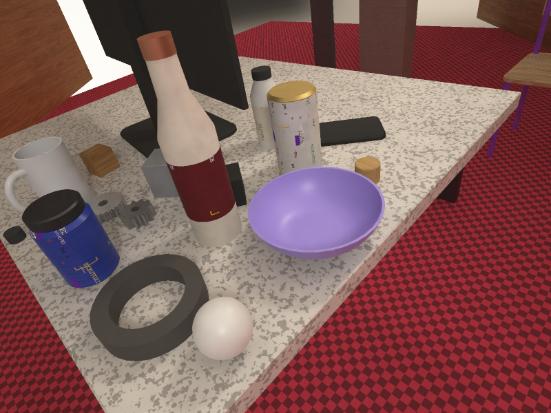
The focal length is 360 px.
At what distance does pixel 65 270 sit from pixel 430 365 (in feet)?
3.88

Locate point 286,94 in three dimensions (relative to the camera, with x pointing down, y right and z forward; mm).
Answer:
(-142, 14, 451)

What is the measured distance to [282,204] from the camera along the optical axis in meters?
0.45

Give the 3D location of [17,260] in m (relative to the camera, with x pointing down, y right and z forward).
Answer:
(0.071, -0.337, 0.465)

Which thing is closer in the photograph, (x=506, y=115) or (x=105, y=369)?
(x=105, y=369)

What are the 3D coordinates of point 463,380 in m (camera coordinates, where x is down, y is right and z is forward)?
(0.553, 0.597, 1.127)

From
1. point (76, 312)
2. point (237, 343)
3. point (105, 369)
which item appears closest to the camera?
point (237, 343)

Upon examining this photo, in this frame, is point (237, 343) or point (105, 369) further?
point (105, 369)

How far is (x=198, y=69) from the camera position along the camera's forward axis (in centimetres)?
48.9

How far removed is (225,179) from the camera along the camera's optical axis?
39.4cm

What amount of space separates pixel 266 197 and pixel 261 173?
0.11 metres

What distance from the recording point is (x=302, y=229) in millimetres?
423

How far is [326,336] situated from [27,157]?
111.9 cm

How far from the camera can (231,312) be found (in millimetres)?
291

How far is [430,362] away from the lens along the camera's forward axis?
46.76 inches

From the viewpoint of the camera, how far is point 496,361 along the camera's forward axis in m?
1.16

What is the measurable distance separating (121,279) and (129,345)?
0.284 feet

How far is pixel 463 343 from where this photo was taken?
4.004ft

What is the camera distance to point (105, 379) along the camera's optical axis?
0.31 m

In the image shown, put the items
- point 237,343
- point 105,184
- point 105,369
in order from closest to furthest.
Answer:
point 237,343 → point 105,369 → point 105,184

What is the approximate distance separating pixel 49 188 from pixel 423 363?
3.928ft

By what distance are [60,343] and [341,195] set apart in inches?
60.27
